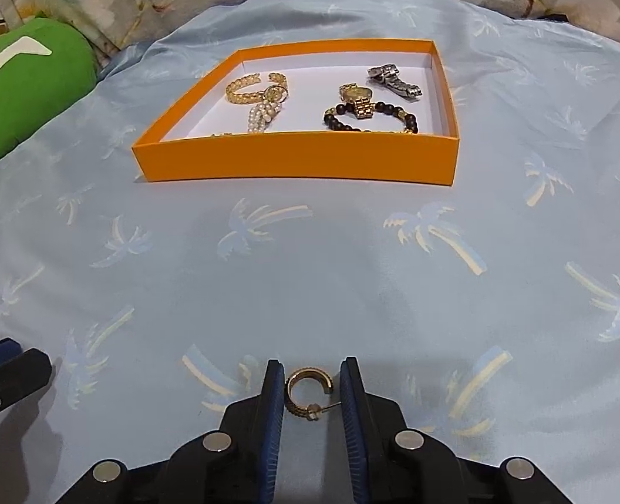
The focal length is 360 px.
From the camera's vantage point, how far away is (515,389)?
110 millimetres

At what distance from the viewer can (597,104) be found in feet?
0.778

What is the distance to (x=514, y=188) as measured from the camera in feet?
0.610

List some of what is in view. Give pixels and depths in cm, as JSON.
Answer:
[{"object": "orange box", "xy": [299, 164], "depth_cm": 20.6}]

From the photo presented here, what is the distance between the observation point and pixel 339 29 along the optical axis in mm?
367

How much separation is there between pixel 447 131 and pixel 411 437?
0.628ft

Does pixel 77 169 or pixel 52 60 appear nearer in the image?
pixel 77 169

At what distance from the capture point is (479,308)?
13.7 centimetres

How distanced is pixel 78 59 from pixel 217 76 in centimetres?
38.3

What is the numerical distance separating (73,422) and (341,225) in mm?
159

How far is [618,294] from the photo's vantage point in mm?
127

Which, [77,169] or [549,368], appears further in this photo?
[77,169]

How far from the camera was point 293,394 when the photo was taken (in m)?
0.124

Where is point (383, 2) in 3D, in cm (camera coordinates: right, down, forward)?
(8.6, -30.4, 35.9)

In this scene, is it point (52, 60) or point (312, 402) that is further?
point (52, 60)

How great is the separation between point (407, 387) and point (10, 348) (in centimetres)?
19.6

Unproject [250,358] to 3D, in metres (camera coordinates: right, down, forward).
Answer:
(-0.023, 0.041, 0.136)

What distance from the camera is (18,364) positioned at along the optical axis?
0.116 meters
